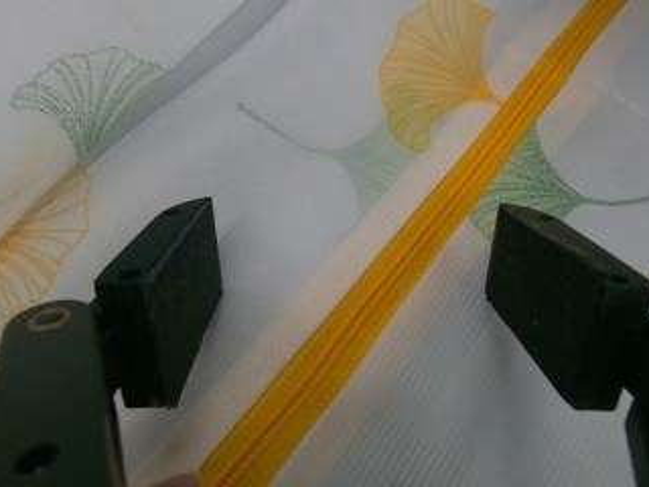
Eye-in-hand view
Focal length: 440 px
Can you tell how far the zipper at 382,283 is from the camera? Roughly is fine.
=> 0.11 m.
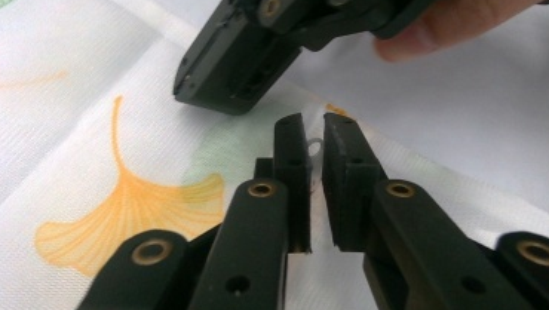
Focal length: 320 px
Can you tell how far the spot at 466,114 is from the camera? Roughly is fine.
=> 0.13 m.
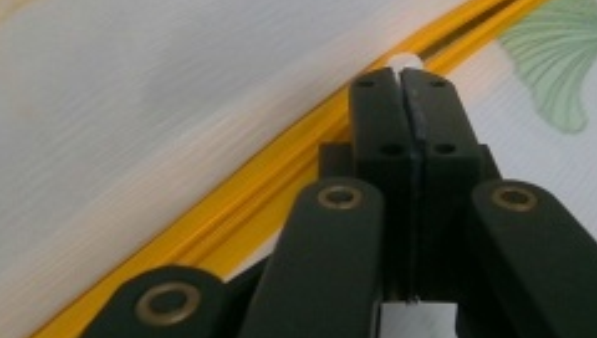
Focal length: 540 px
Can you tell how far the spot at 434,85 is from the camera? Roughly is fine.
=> 0.09 m.
